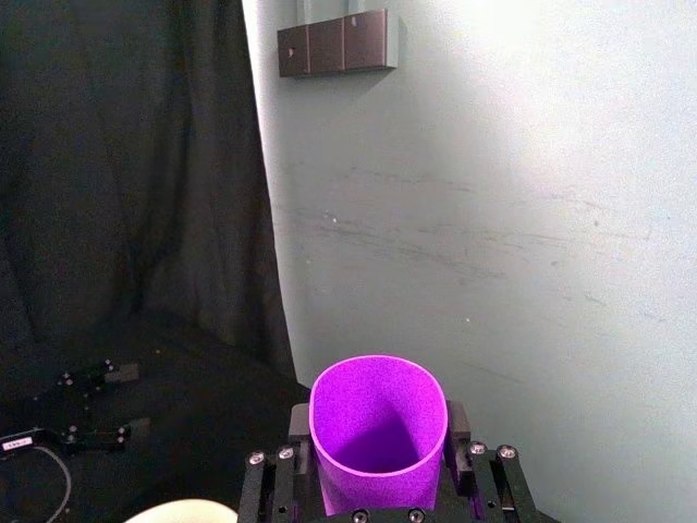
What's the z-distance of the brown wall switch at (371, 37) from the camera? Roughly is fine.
72 centimetres

